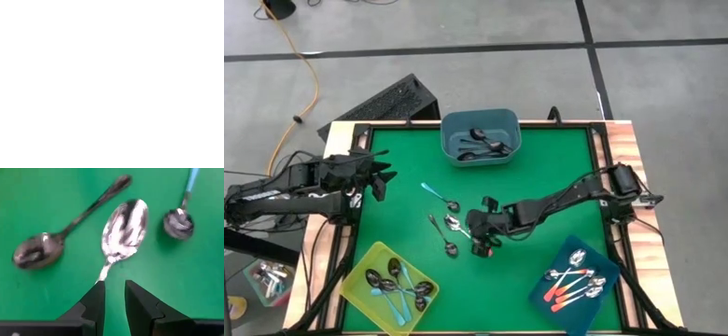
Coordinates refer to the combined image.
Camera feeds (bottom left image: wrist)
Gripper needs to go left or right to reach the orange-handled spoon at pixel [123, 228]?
Right
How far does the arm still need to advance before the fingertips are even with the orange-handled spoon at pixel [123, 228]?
0.066 metres
